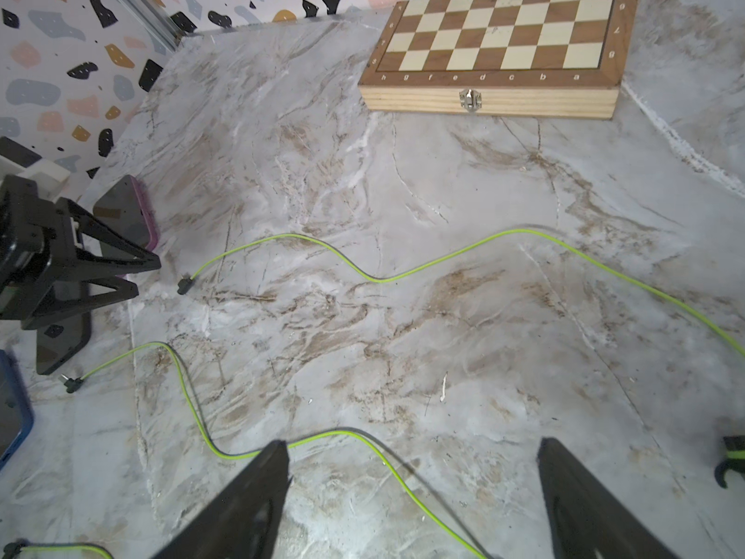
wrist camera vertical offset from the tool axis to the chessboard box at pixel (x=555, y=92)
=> Jog 0.100 meters up.
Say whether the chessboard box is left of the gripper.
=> nope
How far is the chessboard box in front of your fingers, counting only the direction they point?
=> Looks like 0.230 meters.
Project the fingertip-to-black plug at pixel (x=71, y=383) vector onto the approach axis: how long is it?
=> That'd be 0.186 meters.
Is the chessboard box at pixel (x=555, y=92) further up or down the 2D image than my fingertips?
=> In the 2D image, the chessboard box at pixel (x=555, y=92) appears further up.
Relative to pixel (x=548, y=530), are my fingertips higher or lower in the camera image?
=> In the camera image, the fingertips appear higher than pixel (x=548, y=530).
